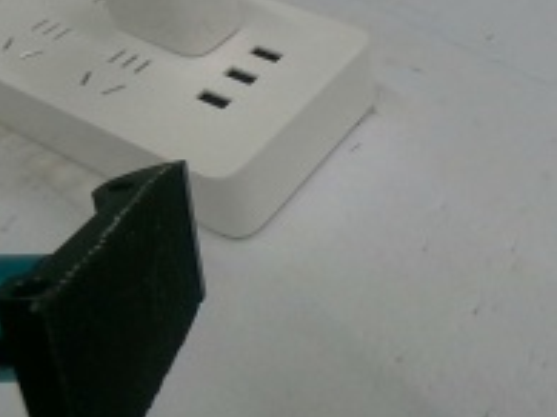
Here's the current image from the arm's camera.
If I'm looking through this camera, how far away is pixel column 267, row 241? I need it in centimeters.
That's 21 cm.
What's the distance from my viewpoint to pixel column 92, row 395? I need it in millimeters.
Somewhere near 78 mm.
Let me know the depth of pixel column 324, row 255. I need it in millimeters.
That's 203 mm.
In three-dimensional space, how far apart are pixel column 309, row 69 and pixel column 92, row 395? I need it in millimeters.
About 160 mm.
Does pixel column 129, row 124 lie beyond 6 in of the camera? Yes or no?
yes
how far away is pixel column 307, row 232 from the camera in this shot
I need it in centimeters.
Maybe 21 cm.
